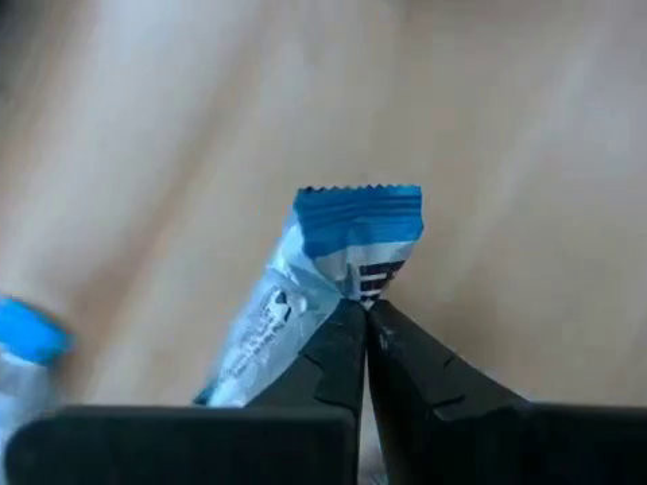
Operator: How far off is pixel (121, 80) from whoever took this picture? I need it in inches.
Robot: 5.8 in
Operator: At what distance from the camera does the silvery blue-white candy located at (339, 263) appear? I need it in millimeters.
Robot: 98 mm
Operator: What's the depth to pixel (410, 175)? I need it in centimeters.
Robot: 12.7 cm
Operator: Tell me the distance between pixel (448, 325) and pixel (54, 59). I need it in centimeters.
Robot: 16.0 cm
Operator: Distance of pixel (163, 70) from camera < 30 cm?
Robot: Yes
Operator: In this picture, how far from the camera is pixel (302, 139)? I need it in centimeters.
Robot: 13.4 cm
